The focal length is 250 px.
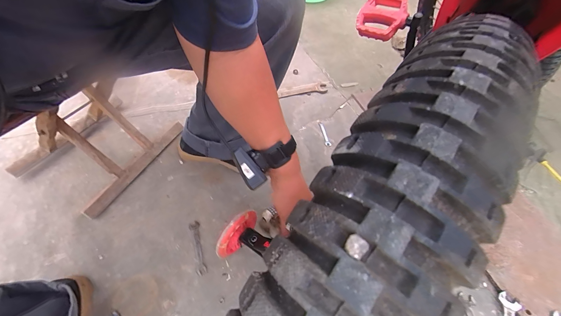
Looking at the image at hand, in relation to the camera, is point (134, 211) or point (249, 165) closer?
point (249, 165)

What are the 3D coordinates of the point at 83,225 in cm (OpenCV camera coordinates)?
(-43.1, 14.8, 54.4)

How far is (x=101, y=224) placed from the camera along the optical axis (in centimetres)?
55.4

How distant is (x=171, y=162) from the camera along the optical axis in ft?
2.209

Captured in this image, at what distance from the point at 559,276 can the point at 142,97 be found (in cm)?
116.4

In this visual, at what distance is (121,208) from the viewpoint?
1.921 ft

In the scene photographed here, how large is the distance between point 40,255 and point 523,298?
94.6 cm

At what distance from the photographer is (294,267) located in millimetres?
69

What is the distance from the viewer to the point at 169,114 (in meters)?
0.787

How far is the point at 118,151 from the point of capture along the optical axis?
26.95 inches

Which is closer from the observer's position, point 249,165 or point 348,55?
point 249,165

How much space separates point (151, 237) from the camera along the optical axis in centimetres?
55.1

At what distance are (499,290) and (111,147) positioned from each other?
3.181 ft

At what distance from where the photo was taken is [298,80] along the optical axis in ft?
3.150

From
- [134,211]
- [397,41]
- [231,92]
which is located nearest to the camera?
[231,92]

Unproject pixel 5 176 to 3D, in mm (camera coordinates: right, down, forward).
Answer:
(-658, 45, 596)

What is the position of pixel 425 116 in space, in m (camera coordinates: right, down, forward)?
(0.046, -0.013, 0.079)

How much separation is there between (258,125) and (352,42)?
1027 millimetres

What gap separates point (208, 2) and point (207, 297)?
49.5 centimetres

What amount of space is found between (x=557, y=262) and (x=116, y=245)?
93.4 cm

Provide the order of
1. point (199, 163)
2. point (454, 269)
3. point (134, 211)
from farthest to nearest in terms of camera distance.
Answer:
point (199, 163) > point (134, 211) > point (454, 269)

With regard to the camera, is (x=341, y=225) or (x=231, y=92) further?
(x=231, y=92)

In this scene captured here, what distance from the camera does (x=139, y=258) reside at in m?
0.519
